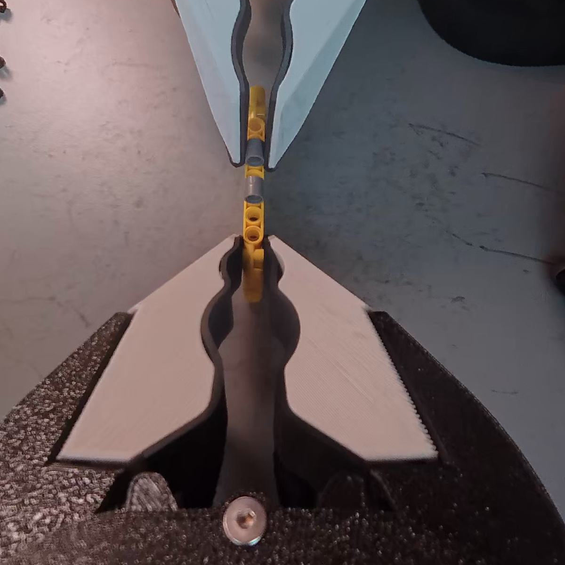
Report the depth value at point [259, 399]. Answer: Approx. 14.7 centimeters.
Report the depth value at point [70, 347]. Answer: Approx. 14.6 centimeters.
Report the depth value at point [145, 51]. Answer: Approx. 18.9 centimeters.
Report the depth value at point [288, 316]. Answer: Approx. 10.2 centimeters.
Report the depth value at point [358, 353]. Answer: Approx. 8.6 centimeters.
